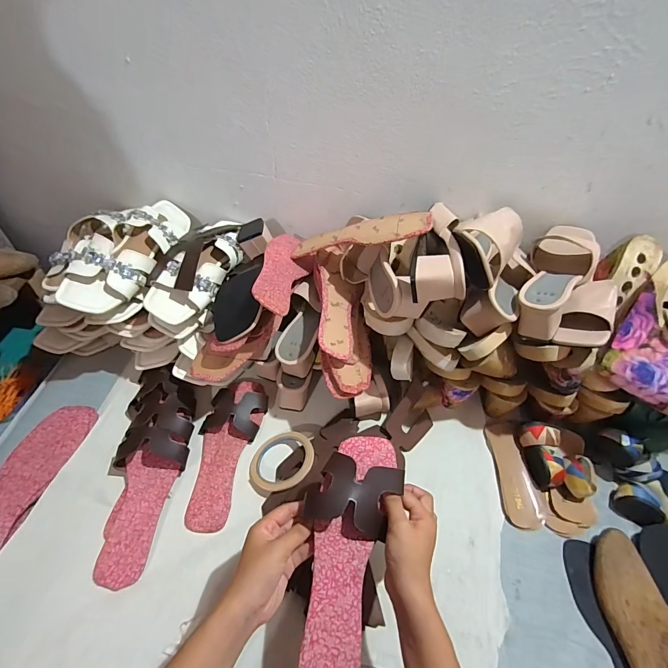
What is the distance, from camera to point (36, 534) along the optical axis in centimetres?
48.4

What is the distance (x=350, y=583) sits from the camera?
0.380 metres

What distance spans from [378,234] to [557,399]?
1.277ft

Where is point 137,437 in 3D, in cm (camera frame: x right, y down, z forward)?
(-29.7, 15.6, 55.4)

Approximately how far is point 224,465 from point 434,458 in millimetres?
339

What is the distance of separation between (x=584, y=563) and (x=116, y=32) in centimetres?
99.7

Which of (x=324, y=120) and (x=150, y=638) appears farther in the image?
(x=324, y=120)

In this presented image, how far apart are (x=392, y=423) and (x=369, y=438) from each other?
177mm

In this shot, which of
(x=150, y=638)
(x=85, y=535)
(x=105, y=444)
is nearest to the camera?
(x=150, y=638)

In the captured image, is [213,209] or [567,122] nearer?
[567,122]

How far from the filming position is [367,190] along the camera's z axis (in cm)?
62.6

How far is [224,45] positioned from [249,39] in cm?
3.9

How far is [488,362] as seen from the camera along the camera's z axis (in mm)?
541

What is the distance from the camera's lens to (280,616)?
1.494 feet

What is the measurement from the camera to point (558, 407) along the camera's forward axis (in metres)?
0.612

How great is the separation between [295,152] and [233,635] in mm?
629

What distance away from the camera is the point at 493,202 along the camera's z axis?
61.6 centimetres

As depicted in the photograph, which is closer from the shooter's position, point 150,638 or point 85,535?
point 150,638

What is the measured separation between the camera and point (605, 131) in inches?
20.60

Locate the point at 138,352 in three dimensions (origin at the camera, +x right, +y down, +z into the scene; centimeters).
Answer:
(-34.2, 3.2, 64.3)

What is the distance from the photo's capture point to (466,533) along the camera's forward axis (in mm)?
542

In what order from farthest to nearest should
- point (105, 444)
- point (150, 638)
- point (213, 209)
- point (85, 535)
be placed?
point (213, 209) → point (105, 444) → point (85, 535) → point (150, 638)

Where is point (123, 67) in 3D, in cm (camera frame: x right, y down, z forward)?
(-30.4, -38.5, 53.0)
